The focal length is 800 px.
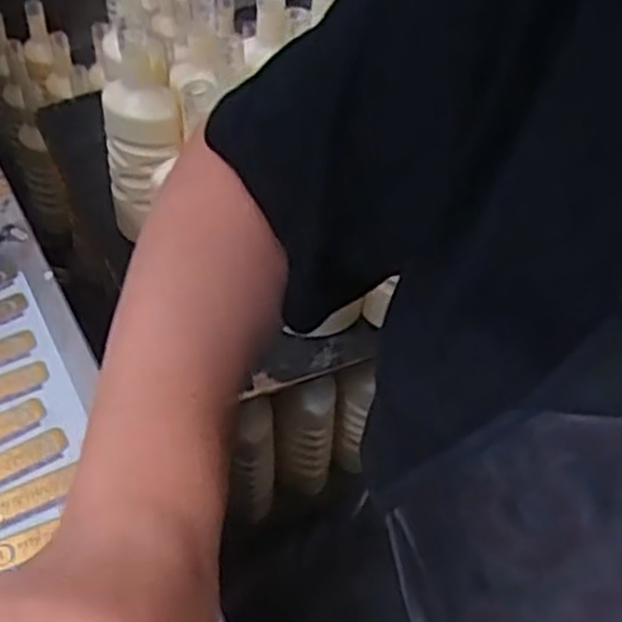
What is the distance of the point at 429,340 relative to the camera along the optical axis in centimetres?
29.3

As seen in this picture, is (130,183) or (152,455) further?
(130,183)

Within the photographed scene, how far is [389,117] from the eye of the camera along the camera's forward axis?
0.295m

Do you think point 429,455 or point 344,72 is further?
point 344,72

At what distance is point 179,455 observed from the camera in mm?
304

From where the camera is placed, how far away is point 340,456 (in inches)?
41.05

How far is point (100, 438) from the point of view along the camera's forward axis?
312 mm

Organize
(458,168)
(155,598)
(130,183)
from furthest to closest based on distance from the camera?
(130,183) → (458,168) → (155,598)

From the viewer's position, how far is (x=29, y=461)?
0.441m

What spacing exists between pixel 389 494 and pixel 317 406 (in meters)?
0.628

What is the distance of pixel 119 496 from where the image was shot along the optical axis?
0.951 feet

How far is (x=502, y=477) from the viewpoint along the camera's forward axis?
0.253 meters

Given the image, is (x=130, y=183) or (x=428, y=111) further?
(x=130, y=183)

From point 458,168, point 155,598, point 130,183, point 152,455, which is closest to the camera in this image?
point 155,598

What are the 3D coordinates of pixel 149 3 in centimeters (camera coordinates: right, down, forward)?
(-34.7, -64.6, 174.3)

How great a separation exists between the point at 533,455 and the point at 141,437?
149mm

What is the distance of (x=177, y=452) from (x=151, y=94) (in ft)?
1.982

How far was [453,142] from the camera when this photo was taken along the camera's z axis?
0.898 ft

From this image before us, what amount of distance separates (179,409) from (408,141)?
0.133 meters

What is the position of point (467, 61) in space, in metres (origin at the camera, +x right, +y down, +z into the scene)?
(0.048, -0.077, 0.263)

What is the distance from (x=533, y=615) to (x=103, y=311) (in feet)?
3.611

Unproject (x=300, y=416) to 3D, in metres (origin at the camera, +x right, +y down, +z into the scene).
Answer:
(-0.013, 0.123, 0.912)

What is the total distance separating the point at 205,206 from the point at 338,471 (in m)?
0.729
